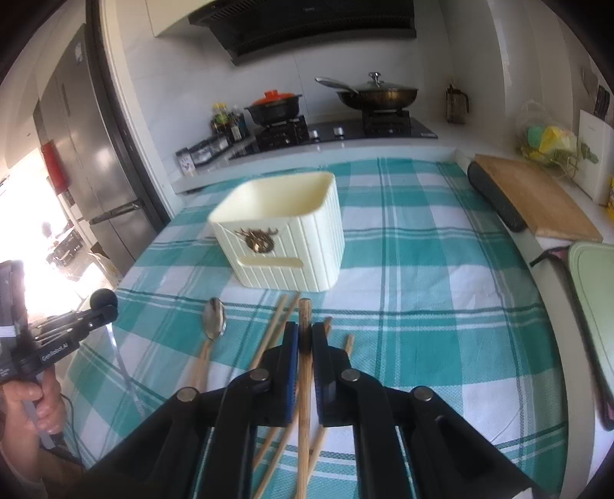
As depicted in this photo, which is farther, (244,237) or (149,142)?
(149,142)

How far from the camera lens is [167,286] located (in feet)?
1.38

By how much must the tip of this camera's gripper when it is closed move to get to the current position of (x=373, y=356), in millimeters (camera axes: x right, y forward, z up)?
(78, 114, -65)

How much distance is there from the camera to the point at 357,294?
0.31 m

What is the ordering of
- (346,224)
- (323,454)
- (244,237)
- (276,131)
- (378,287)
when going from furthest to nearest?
(276,131) → (346,224) → (378,287) → (244,237) → (323,454)

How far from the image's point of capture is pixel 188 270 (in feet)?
1.44

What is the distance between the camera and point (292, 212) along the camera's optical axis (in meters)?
0.37

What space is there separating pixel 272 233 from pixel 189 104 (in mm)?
1058

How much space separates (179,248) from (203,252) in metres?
0.10

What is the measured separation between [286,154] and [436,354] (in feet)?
2.21

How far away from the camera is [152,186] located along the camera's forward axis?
0.76 meters

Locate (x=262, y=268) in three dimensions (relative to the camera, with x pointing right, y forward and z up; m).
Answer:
(-0.056, 0.325, -0.004)

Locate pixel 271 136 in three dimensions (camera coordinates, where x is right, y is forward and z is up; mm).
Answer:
(-130, 855, 530)

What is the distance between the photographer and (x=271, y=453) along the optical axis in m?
0.18

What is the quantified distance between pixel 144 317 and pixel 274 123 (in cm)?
85.1

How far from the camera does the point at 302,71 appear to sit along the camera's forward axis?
2.888 ft

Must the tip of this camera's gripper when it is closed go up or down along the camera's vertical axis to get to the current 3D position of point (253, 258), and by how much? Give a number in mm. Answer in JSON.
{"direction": "up", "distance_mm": 47}

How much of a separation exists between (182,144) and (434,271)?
3.504ft

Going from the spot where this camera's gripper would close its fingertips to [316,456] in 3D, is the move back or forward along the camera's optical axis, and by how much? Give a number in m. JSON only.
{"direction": "forward", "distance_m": 0.042}

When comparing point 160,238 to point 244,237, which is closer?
point 244,237

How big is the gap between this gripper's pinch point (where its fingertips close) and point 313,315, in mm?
178

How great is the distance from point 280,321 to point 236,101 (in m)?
1.27

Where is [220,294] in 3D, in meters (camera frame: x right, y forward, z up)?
(-0.137, 0.370, -0.047)

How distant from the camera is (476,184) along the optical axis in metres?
0.41

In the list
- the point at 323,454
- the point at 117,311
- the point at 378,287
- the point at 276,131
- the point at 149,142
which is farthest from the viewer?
the point at 276,131

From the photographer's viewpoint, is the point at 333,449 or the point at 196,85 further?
the point at 196,85

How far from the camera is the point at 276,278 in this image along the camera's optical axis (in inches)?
13.10
